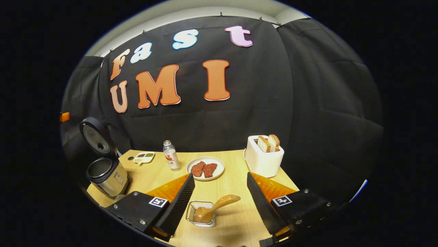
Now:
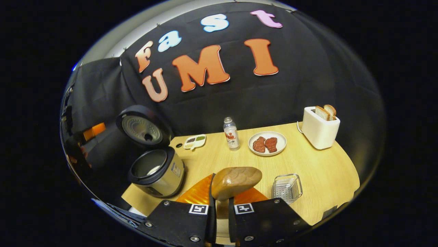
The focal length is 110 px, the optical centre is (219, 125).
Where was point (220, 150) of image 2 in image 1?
[163, 169]
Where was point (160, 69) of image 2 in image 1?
[125, 81]
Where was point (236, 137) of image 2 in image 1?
[175, 159]
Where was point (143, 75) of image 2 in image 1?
[112, 84]
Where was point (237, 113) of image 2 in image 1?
[187, 135]
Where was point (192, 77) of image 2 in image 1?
[148, 95]
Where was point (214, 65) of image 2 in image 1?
[168, 86]
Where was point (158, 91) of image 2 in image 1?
[120, 102]
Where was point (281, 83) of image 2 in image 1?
[230, 109]
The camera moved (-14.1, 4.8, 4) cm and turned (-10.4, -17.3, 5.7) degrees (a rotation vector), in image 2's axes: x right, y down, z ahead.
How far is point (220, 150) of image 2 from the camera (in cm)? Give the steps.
Same point in image 1: (163, 169)
Lens distortion: too large to triangulate
Depth by eye: about 62.4 cm
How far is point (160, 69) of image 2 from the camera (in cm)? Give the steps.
Same point in image 1: (125, 81)
Lens distortion: too large to triangulate
Depth by eye: about 68.3 cm
